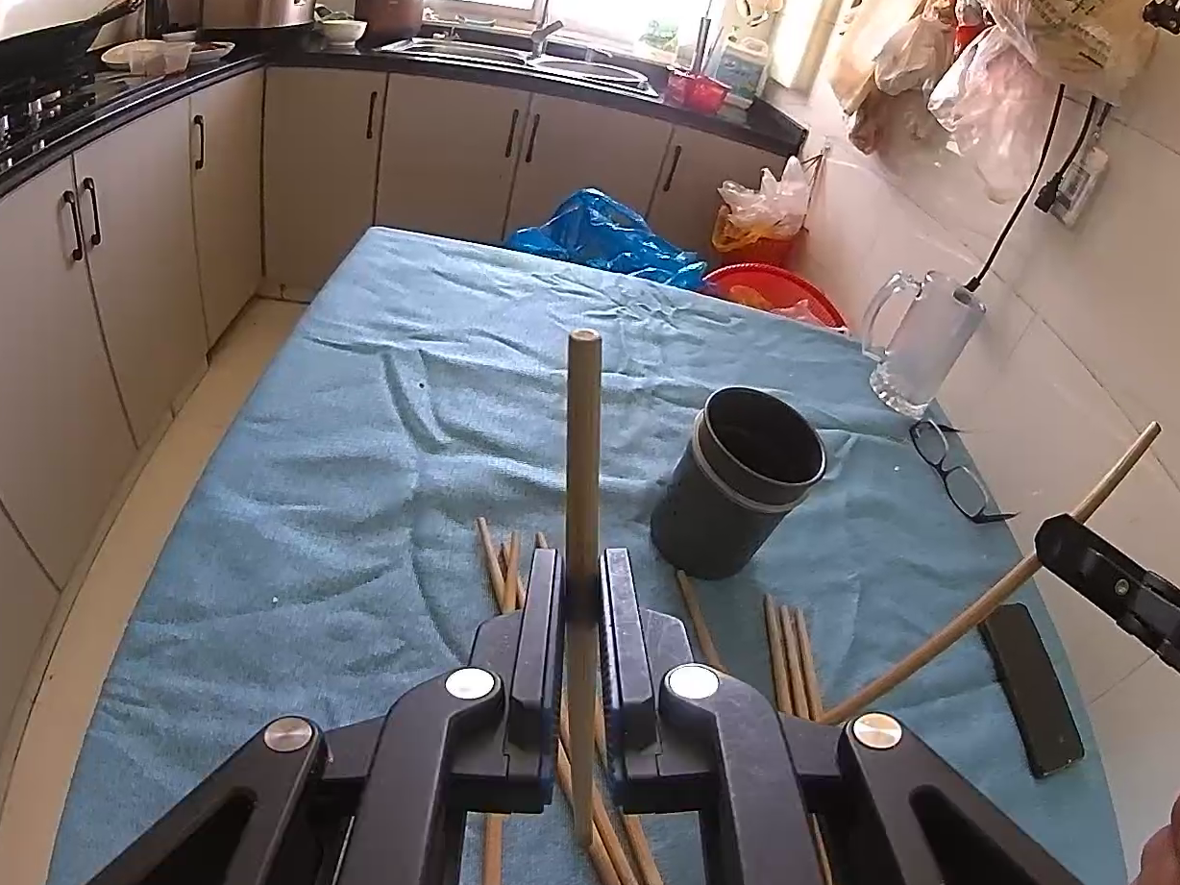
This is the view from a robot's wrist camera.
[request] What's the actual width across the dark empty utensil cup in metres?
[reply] 0.071
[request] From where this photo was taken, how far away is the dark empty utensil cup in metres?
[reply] 0.314
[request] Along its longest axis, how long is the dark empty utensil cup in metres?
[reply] 0.126
